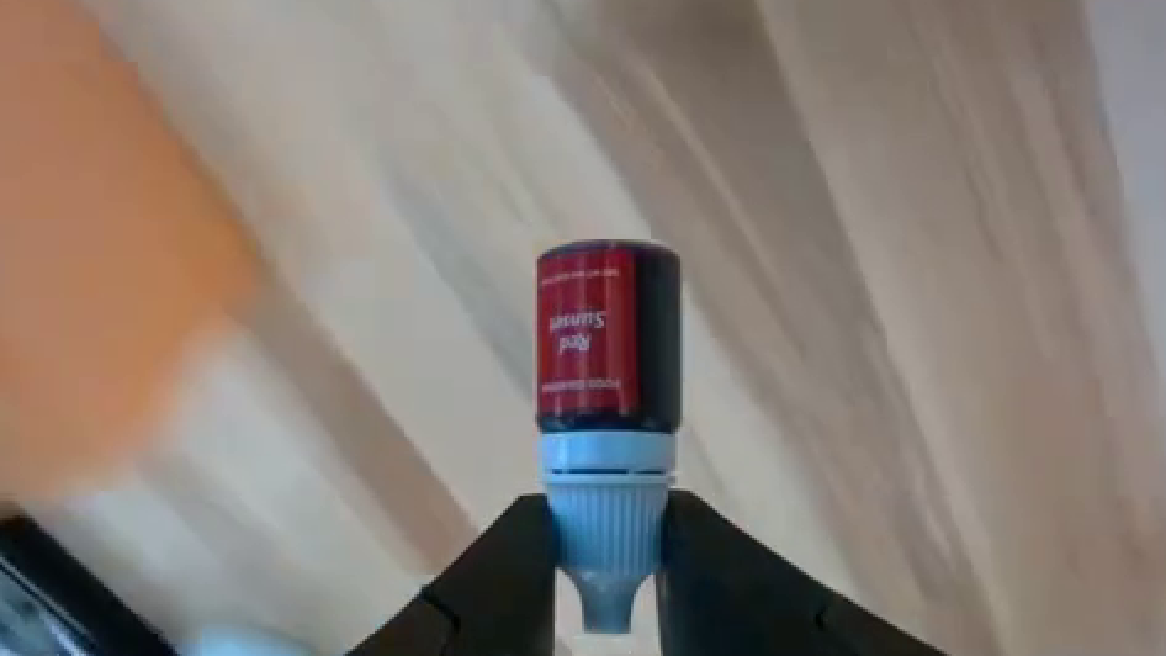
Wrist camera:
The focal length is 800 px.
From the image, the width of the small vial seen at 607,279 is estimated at 1.7 centimeters.
